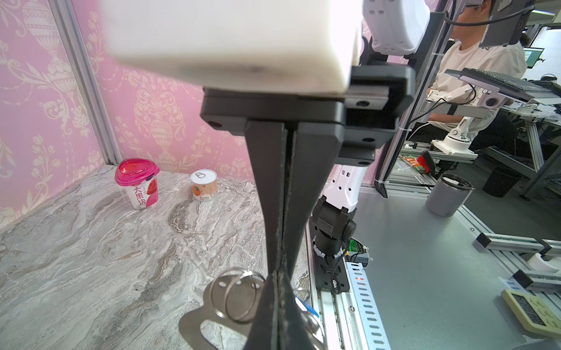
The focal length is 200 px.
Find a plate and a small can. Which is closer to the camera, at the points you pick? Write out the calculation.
Plate: pixel (194, 321), depth ≈ 11.3 cm
Small can: pixel (203, 185), depth ≈ 57.2 cm
Comparison: 11.3 < 57.2
Closer: plate
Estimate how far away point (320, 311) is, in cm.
38.1
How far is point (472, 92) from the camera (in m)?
0.578
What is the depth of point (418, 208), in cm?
66.7
